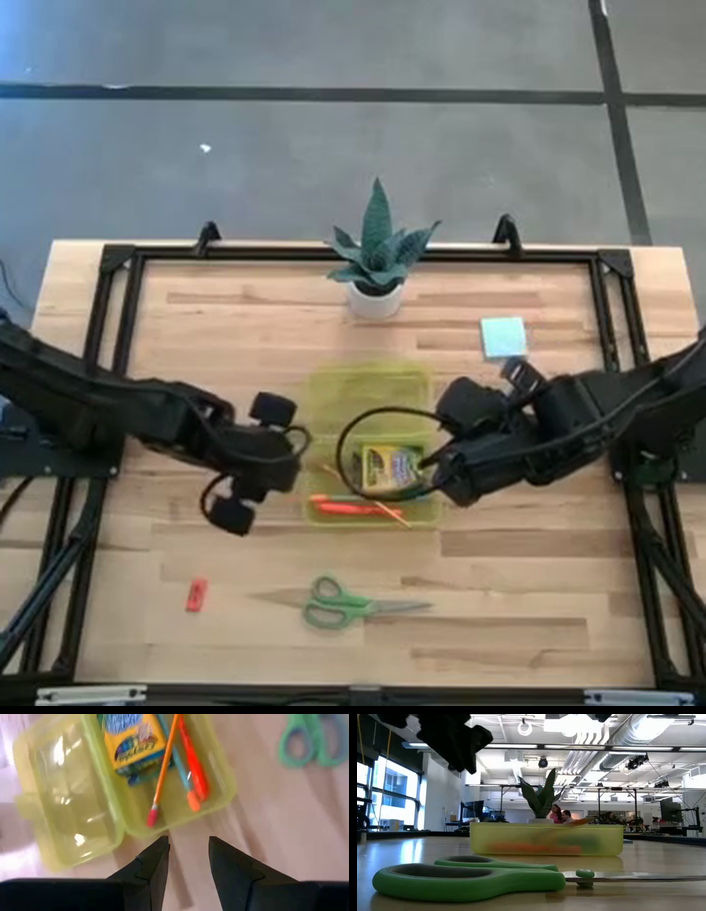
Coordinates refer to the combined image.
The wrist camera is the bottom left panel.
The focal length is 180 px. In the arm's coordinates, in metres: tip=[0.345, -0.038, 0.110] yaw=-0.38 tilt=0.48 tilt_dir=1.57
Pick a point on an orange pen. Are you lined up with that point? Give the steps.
Orange pen: pixel (192, 766)
Going straight down, the gripper lands at: (201, 838)
Error right in the image ≈ -0.009 m
Error up in the image ≈ 0.090 m
Image right, in the arm's axes = (cos(yaw), sin(yaw)) = (cos(-0.38), sin(-0.38)) = (0.929, -0.371)
Image up, in the arm's axes = (-sin(yaw), cos(yaw)) = (0.371, 0.929)
Move = error right × image right + error up × image up = -0.009 × (0.929, -0.371) + 0.090 × (0.371, 0.929) = (0.025, 0.087) m
Goal = tip + move = (0.345, -0.038) + (0.025, 0.087) = (0.370, 0.049) m
Length of the move = √(0.025² + 0.087²) = 0.091 m
Lined up (within 0.02 m)? 0.091 ≥ 0.02, so no
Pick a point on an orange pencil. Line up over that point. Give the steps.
Orange pencil: pixel (163, 769)
Going straight down, the gripper lands at: (201, 838)
Error right in the image ≈ -0.044 m
Error up in the image ≈ 0.085 m
Image right, in the arm's axes = (cos(yaw), sin(yaw)) = (cos(-0.38), sin(-0.38)) = (0.929, -0.371)
Image up, in the arm's axes = (-sin(yaw), cos(yaw)) = (0.371, 0.929)
Move = error right × image right + error up × image up = -0.044 × (0.929, -0.371) + 0.085 × (0.371, 0.929) = (-0.009, 0.095) m
Goal = tip + move = (0.345, -0.038) + (-0.009, 0.095) = (0.336, 0.057) m
Length of the move = √((-0.009)² + 0.095²) = 0.095 m
Lined up already (within 0.02 m)? 0.095 ≥ 0.02, so no
